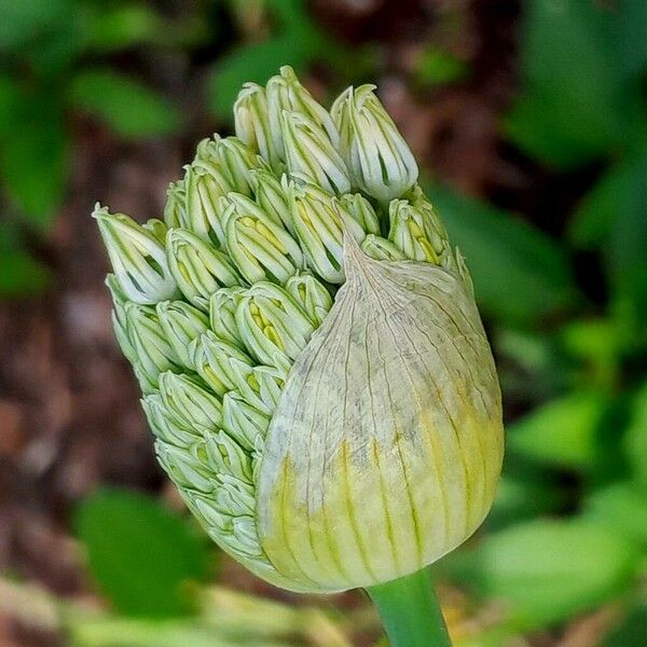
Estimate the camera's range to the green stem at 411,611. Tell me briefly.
Close to 0.166 metres.
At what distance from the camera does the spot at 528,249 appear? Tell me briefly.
It's 0.311 metres away.
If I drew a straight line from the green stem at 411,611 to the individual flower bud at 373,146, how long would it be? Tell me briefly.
Looks like 0.048 metres.
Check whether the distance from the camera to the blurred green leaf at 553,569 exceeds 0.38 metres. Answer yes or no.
no
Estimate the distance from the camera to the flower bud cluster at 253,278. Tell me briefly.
The flower bud cluster at 253,278 sits about 0.152 metres away.
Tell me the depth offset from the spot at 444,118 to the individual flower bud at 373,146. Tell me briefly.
Approximately -0.209 metres.
